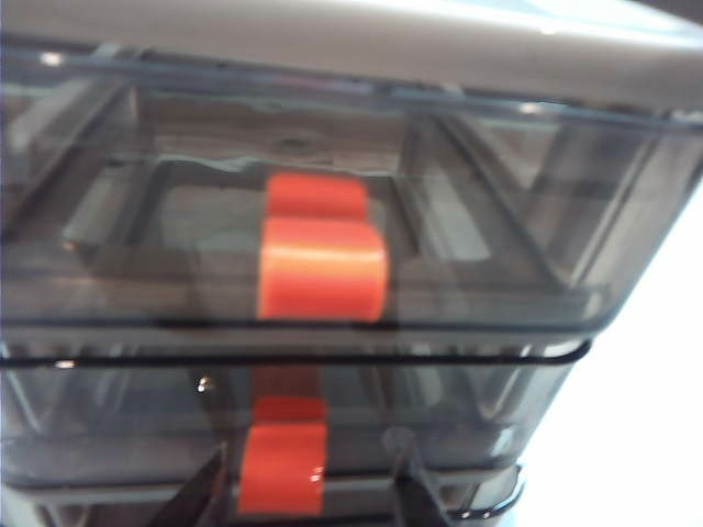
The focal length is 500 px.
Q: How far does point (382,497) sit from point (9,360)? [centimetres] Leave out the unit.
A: 9.8
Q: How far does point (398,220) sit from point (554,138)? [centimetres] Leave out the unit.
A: 3.2
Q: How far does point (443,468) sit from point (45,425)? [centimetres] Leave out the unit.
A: 10.1
